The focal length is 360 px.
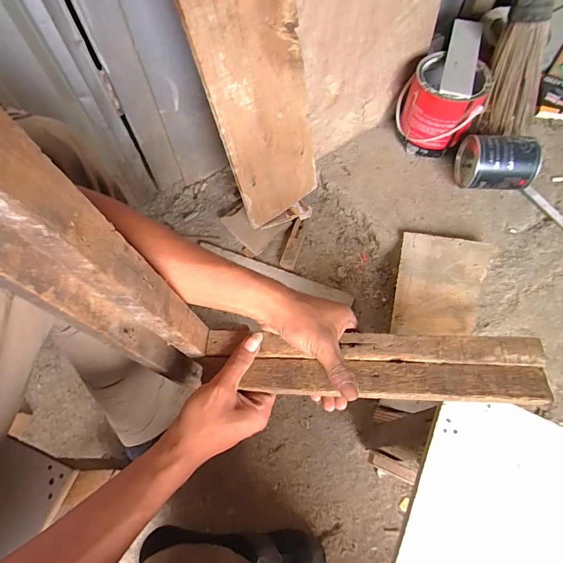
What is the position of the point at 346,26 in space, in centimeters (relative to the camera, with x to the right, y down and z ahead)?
(11.8, -45.8, 64.6)

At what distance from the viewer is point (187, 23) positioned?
1.513 ft

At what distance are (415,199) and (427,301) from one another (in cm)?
24.2

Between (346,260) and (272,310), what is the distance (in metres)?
0.461

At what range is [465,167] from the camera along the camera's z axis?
0.778m

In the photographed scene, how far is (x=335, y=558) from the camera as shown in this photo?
0.554 m

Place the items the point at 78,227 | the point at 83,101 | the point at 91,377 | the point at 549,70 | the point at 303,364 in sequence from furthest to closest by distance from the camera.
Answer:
1. the point at 549,70
2. the point at 83,101
3. the point at 91,377
4. the point at 303,364
5. the point at 78,227

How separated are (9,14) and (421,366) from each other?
2.233 feet

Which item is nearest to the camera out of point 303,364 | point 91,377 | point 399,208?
point 303,364

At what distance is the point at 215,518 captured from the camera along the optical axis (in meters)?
0.581

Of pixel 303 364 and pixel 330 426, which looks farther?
pixel 330 426

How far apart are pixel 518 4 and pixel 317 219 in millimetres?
538

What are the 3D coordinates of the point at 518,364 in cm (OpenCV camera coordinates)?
(22.4, 7.9, 34.0)

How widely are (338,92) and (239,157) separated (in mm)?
282

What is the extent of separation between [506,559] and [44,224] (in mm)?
466

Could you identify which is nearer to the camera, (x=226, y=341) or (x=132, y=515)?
(x=132, y=515)

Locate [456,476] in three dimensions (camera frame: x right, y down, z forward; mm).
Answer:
(179, 200, 368)

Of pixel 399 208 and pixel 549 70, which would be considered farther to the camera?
pixel 549 70

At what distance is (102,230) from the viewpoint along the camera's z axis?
210 mm

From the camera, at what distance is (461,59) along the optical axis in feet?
2.431

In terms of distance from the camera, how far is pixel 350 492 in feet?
1.936

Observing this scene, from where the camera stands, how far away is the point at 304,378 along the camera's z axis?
359 mm

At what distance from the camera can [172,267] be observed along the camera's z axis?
308 mm
